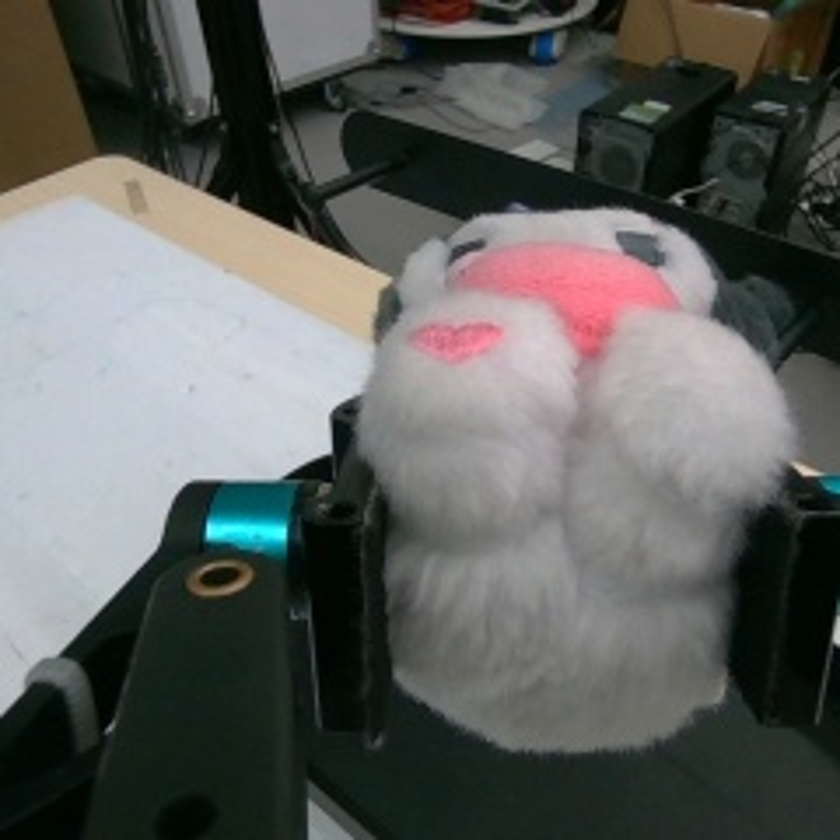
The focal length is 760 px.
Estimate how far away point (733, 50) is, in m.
2.248
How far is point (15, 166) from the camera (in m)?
1.828
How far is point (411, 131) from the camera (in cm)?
23.0
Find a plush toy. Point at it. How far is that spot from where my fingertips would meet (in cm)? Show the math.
Where the fingertips would meet: at (521, 463), depth ~ 11.2 cm
Plush toy: at (579, 425), depth ~ 8.1 cm
Forward = object depth - fingertip depth = 8.1 - 11.2 = -3.1 cm
Right of the fingertips ~ 0.4 cm
Down from the fingertips ~ -0.6 cm
Distance = sqrt(forward**2 + right**2 + down**2) = sqrt((-3.1)**2 + 0.4**2 + (-0.6)**2) = 3.2 cm
